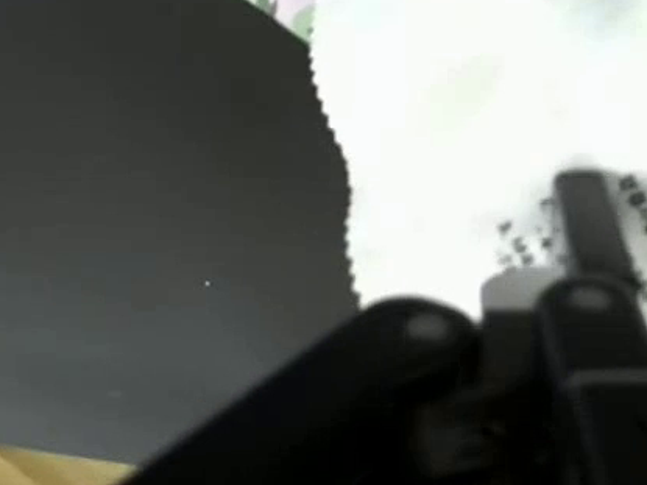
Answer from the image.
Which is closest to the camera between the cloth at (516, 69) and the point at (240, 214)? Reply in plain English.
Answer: The cloth at (516, 69).
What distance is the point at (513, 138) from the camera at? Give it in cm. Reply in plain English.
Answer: Somewhere near 17.5 cm.
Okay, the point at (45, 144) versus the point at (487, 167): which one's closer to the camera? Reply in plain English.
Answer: Looks like the point at (487, 167).
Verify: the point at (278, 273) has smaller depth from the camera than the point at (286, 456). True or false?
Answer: False.
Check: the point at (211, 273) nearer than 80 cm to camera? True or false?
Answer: True.
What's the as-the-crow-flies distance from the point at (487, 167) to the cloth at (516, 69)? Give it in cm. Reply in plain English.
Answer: About 1.6 cm apart.
